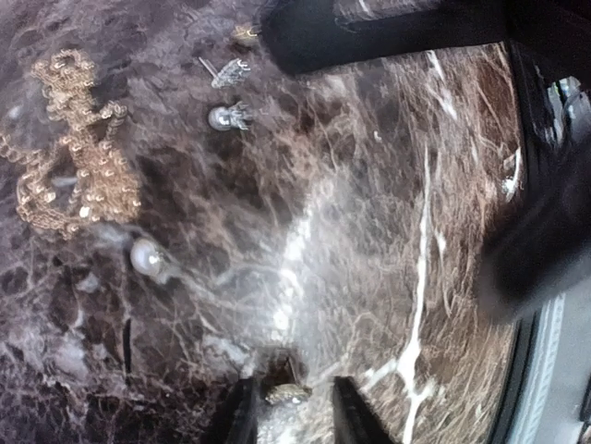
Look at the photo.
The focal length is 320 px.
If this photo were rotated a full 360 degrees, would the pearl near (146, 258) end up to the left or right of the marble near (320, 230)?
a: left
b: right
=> a
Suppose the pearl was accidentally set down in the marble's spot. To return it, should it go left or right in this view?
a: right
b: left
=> b
